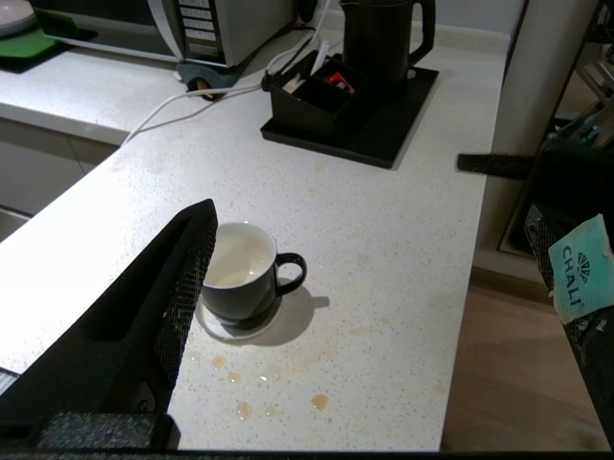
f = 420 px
dist point (465, 348) to the cup located at (245, 275)? Give it in cm.

about 111.0 cm

How far is point (42, 292) from me, looking through this camera? Give it in cm.

about 51.7 cm

Okay, how far behind the cup located at (245, 275) does the kettle located at (379, 38) sit? Give it in cm.

about 28.3 cm

How much is the distance from point (542, 428) to the kettle located at (379, 38)? Give it in cm.

about 114.5 cm

